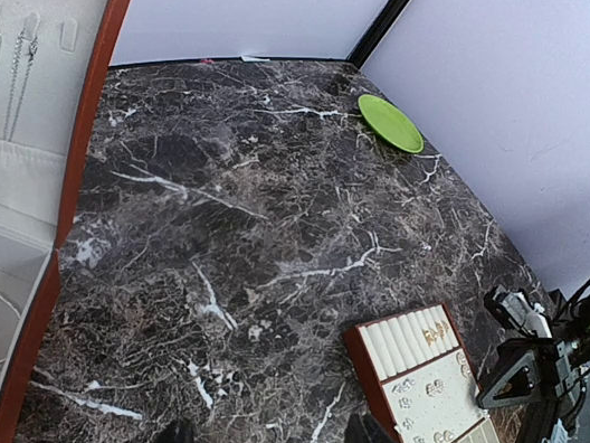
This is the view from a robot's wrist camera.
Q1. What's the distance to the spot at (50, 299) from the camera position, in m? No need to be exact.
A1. 0.23m

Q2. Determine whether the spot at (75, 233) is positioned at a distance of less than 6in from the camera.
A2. no

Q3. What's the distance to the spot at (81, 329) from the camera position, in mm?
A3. 248mm

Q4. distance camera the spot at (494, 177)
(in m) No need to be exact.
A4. 0.77m

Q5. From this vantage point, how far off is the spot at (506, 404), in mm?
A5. 350mm

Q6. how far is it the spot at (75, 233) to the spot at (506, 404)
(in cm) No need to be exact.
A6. 47cm

